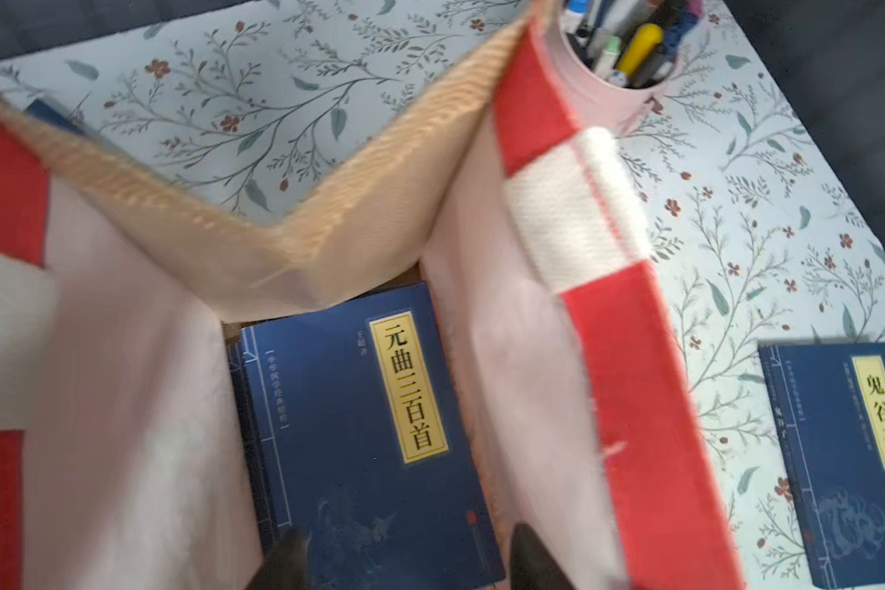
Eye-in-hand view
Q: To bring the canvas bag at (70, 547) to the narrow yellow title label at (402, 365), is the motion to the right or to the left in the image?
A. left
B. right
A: B
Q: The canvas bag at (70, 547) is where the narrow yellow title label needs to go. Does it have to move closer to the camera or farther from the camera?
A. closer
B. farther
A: A
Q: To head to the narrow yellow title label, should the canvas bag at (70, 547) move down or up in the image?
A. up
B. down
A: A
